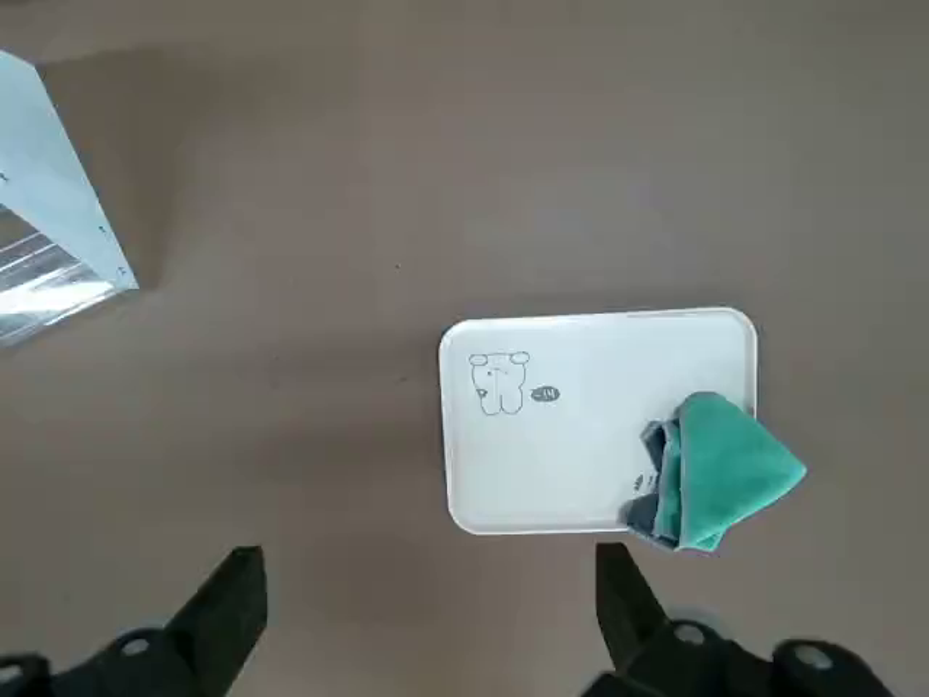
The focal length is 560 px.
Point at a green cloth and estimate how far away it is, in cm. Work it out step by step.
Pixel: (723, 471)
Endpoints: (629, 528), (761, 426)
Apparent span = √((761 − 629)² + (528 − 426)²) = 167 px
Real span ≈ 16.3 cm
Distance from the camera = focal length × real span / apparent span = 560 × 16.3 / 167 = 54.7 cm
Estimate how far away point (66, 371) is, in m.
0.58
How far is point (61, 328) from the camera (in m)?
0.58
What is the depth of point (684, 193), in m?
0.53
